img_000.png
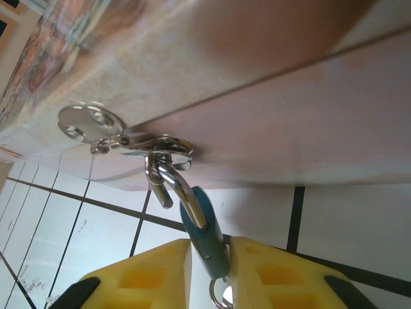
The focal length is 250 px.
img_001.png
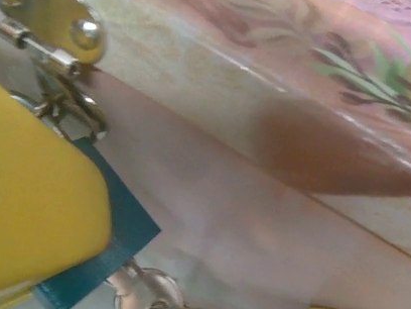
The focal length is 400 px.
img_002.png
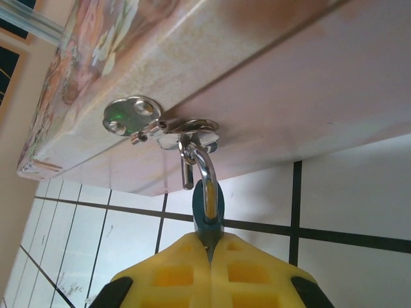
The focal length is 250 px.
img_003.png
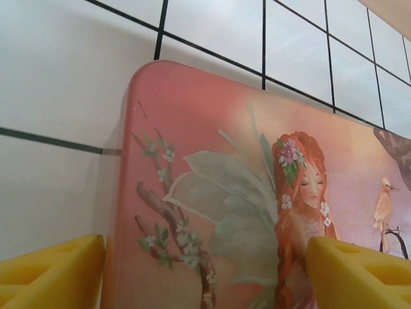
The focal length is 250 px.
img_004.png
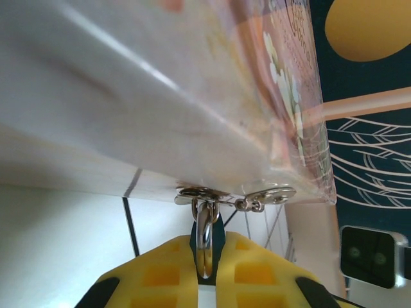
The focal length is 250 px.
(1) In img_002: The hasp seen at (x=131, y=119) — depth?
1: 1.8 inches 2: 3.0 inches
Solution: 2
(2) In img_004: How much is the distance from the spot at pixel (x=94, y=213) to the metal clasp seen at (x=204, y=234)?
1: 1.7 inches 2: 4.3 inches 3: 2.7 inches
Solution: 3
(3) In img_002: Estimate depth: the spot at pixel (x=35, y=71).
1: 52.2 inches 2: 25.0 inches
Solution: 2
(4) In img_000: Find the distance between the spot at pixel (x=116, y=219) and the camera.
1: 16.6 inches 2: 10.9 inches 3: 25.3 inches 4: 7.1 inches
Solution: 4
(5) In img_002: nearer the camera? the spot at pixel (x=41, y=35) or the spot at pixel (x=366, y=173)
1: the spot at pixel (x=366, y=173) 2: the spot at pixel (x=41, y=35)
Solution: 1
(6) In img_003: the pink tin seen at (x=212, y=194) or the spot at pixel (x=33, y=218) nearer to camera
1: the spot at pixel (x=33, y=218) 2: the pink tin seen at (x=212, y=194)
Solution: 2
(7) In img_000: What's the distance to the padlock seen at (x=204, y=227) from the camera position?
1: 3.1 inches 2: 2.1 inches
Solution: 1
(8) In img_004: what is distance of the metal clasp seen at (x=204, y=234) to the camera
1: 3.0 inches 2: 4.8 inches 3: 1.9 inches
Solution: 1
